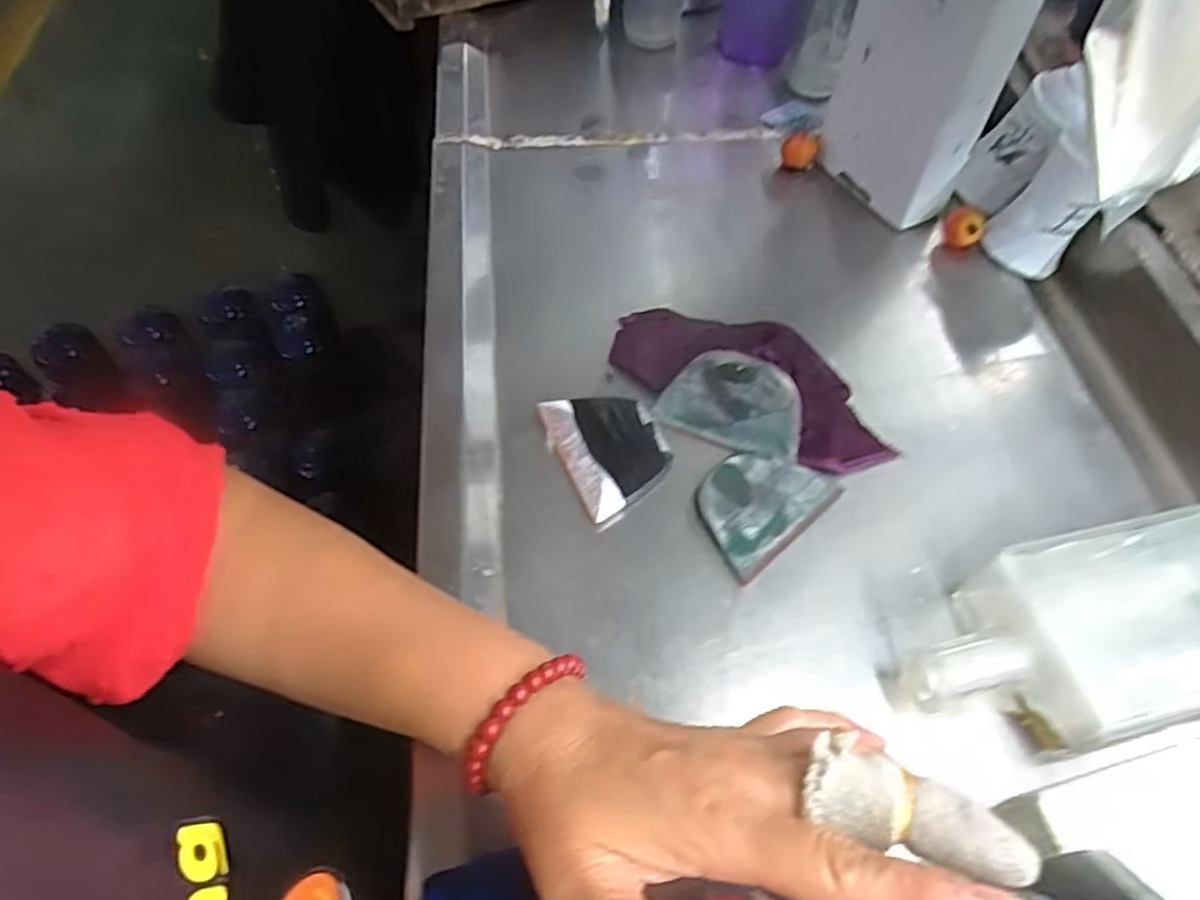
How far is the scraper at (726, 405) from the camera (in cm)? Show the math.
Edges: (654, 401), (799, 449)
Physical size ≈ 9.0 cm
Size in the image = √((799 - 654)² + (449 - 401)²) = 153 px
Focal length ≈ 750 px
Distance = focal length · physical size / size in the image = 750 · 9.0 / 153 = 44.1 cm
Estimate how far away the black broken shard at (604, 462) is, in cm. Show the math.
Edges: (540, 402), (610, 524)
Physical size ≈ 8.2 cm
Size in the image = √((610 - 540)² + (524 - 402)²) = 141 px
Distance = focal length · physical size / size in the image = 750 · 8.2 / 141 = 43.6 cm
